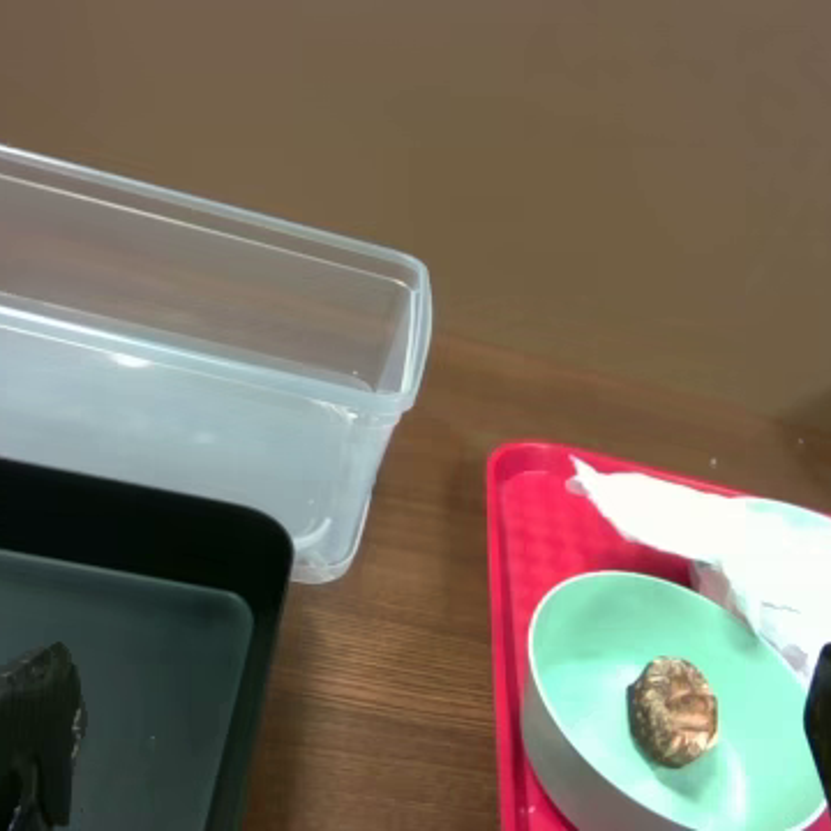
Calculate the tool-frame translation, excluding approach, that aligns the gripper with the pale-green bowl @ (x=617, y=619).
It's 74 millimetres right and 154 millimetres down.

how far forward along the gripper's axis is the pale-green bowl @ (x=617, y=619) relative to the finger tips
Roughly 188 millimetres.

